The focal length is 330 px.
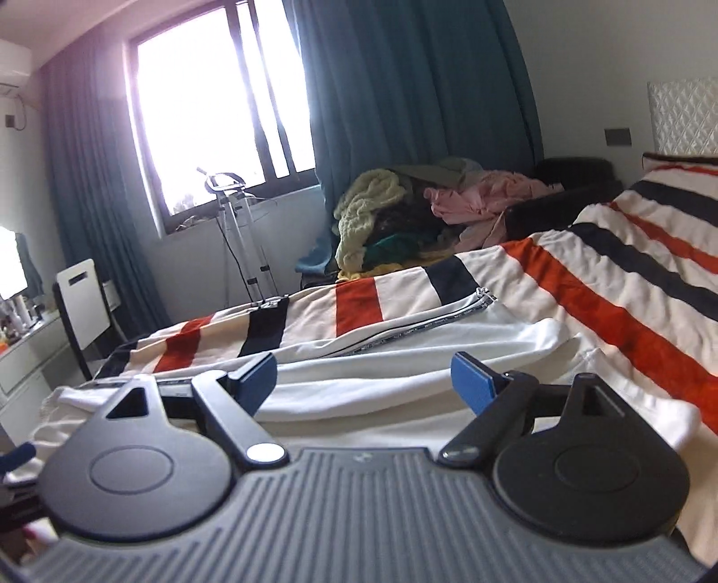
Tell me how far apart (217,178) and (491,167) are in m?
1.492

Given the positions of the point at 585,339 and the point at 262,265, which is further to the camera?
the point at 262,265

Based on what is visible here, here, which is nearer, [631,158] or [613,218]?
[613,218]

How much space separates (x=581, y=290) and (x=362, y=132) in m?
1.414

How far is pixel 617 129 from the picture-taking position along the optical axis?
1087 millimetres

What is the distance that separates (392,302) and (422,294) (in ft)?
0.196

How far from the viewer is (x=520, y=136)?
1.666 metres

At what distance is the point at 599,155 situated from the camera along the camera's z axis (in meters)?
1.277

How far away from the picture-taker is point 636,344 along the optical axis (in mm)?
345

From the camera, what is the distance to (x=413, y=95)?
5.169ft

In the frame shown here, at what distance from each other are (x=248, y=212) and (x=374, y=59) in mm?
1078

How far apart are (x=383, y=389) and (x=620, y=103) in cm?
156.5

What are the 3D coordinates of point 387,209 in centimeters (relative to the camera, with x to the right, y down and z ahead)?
(8.9, -30.8, 140.9)

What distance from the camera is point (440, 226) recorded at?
4.366 ft

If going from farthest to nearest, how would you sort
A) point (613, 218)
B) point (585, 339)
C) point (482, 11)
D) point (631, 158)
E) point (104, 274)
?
1. point (104, 274)
2. point (482, 11)
3. point (631, 158)
4. point (613, 218)
5. point (585, 339)

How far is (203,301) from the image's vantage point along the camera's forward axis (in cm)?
195.2

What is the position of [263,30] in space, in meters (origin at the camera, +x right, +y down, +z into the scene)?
(-0.646, -1.576, 1.584)

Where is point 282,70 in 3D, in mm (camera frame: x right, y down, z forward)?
(-507, -1276, 1687)

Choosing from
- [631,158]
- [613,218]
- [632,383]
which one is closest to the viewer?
[632,383]

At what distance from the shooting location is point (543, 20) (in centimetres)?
118.2

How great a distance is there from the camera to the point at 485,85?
5.146ft

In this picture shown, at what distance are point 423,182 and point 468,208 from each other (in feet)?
1.005

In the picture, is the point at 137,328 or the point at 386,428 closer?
the point at 386,428
